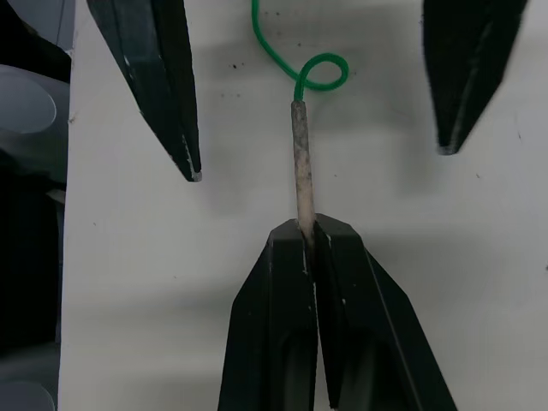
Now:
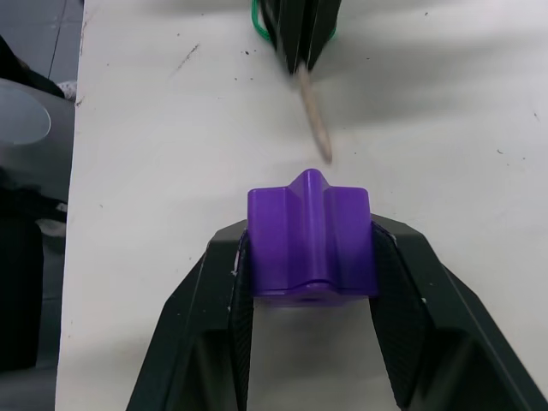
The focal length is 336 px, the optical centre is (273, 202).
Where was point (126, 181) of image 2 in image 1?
[116, 202]
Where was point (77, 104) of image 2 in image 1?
[70, 120]
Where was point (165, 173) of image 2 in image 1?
[152, 195]
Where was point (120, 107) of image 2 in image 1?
[110, 126]
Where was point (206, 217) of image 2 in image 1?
[189, 241]
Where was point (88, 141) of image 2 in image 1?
[81, 160]
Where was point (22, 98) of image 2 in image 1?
[26, 84]
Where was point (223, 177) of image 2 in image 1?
[206, 201]
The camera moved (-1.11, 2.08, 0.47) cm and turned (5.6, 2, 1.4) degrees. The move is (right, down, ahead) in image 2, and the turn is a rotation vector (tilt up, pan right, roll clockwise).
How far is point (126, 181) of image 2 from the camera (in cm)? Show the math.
Same point in image 1: (116, 202)
Lens distortion: small
With the camera's turn undone = (116, 202) rotated by (-5.6, -2, -1.4) degrees = (101, 239)
Shift in y = 239 − 181 = 58 px
Pixels from centre = 239 − 202 = 37 px
Depth = (focal length × move down − pixels from centre × move ahead) / shift = (336 × 2.08 − 37 × 0.47) / 58 = (698.88 − 17.39) / 58 = 681.49 / 58 = 11.7 cm
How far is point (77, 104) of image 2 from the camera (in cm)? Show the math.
Same point in image 1: (70, 120)
Lens distortion: small
With the camera's turn undone = (70, 120) rotated by (-5.6, -2, -1.4) degrees = (56, 158)
Shift in y = 158 − 104 = 54 px
Pixels from centre = 158 − 202 = -44 px
Depth = (focal length × move down − pixels from centre × move ahead) / shift = (336 × 2.08 − (-44) × 0.47) / 54 = (698.88 − (-20.68)) / 54 = 719.56 / 54 = 13.3 cm
